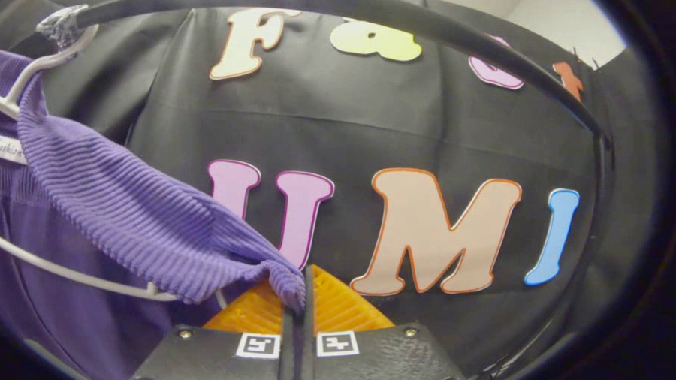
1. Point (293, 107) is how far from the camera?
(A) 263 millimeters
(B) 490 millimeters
(B) 490 millimeters
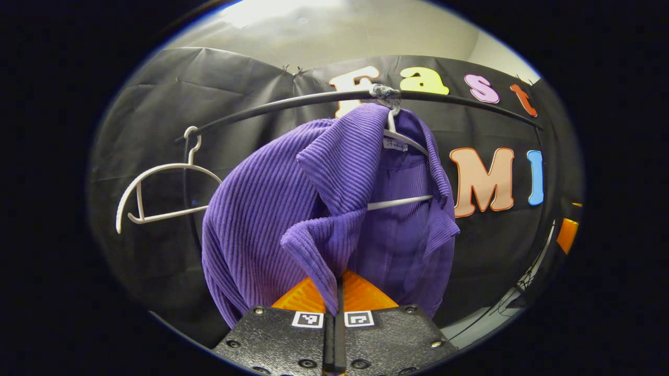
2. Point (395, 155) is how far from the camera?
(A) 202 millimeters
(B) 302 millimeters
(A) 202 millimeters
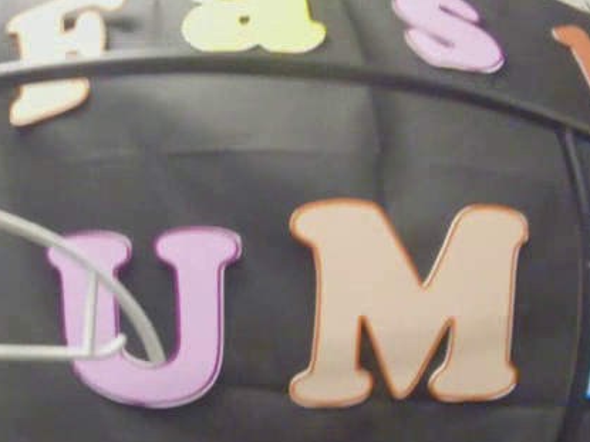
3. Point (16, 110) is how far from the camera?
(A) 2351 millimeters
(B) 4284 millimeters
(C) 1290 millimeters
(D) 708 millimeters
(D) 708 millimeters
